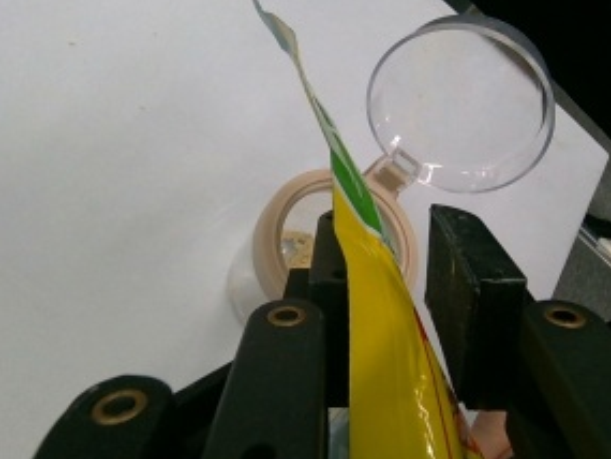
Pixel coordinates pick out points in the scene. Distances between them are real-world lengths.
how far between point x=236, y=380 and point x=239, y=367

0.003 meters

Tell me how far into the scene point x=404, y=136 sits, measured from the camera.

0.214 meters

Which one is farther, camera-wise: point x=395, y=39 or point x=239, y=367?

Point x=395, y=39

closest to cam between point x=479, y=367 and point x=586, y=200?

Point x=479, y=367

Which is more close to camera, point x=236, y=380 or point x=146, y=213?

Point x=236, y=380

